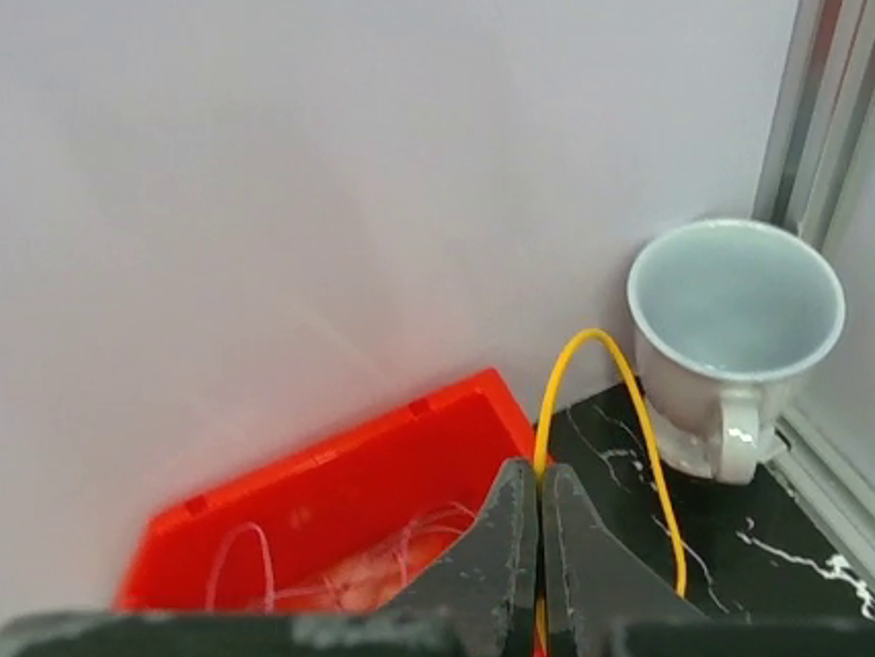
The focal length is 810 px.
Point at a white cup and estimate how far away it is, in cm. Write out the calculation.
Pixel: (738, 306)
Endpoints: (659, 450), (773, 227)
Size in the image = sqrt((773 - 659)^2 + (450 - 227)^2) = 250 px
True size: about 11.5 cm
Distance from the camera = focal length * true size / size in the image = 810 * 11.5 / 250 = 37.3 cm
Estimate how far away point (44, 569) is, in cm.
29.5
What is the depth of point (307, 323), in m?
0.276
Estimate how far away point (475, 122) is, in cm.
25.2
